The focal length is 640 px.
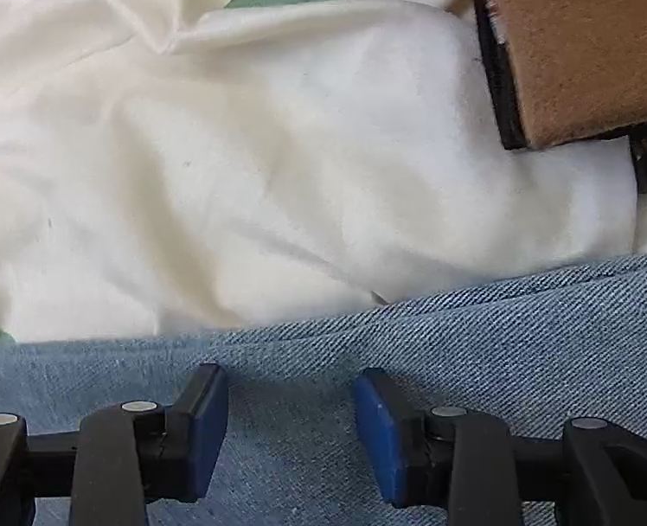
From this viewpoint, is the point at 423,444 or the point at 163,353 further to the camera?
the point at 163,353

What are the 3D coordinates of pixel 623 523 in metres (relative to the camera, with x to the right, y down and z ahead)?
(0.034, 0.029, 0.063)

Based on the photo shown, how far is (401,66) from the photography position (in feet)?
0.564

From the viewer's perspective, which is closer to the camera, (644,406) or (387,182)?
(644,406)

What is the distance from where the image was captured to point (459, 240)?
0.161m

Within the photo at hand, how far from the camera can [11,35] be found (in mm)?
215

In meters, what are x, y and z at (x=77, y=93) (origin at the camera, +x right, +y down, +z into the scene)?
(-0.082, -0.056, 0.200)

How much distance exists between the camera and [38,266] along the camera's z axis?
0.191 metres

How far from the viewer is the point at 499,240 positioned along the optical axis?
0.159 meters

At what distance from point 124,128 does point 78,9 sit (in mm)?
58

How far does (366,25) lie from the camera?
0.581 ft

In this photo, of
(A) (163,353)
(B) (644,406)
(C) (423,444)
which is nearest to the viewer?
(C) (423,444)

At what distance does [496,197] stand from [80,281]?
122mm

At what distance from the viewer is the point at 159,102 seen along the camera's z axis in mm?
191

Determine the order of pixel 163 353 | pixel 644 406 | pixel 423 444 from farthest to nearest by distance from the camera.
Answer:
pixel 163 353
pixel 644 406
pixel 423 444

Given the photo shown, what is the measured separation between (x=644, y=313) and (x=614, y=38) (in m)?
0.068

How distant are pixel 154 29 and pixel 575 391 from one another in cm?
16.5

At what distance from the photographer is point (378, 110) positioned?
6.86 inches

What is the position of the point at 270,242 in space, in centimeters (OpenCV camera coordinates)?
(-1.4, -0.5, 17.4)

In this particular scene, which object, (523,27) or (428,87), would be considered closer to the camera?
(523,27)

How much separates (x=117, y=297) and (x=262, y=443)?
0.201 feet

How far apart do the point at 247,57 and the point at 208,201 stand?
4.6 cm

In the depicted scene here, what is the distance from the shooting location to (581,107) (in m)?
0.113
